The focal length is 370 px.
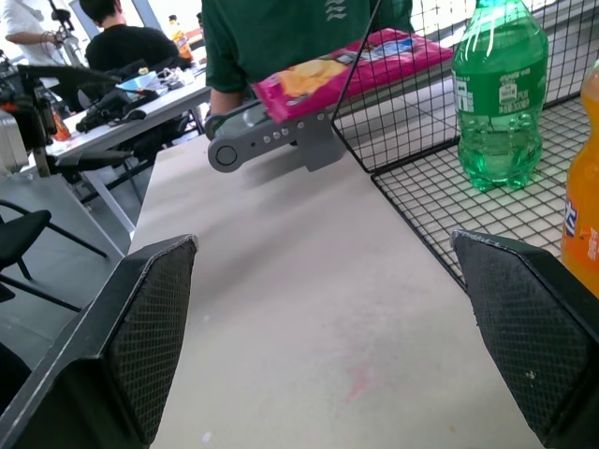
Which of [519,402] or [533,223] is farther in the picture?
[533,223]

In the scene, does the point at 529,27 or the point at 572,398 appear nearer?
the point at 572,398

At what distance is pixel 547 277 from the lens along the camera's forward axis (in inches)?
2.65

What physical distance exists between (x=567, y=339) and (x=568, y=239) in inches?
6.66

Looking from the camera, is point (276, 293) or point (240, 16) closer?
point (276, 293)

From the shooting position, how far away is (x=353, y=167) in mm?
407

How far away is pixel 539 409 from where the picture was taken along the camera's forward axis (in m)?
0.068

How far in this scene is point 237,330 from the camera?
268 millimetres

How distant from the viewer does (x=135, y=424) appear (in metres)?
0.064

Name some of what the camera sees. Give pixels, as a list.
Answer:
- bag [345,70]

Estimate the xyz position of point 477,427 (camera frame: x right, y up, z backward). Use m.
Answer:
(0.085, -0.095, -0.169)

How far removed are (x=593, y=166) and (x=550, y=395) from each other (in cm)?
15.1

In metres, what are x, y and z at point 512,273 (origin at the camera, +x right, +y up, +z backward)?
(0.045, -0.010, -0.075)

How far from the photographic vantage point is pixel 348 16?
717 millimetres

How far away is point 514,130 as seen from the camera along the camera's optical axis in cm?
26.8

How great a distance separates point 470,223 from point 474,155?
0.186ft

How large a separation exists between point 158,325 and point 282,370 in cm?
17.5

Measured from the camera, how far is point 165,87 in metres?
1.414
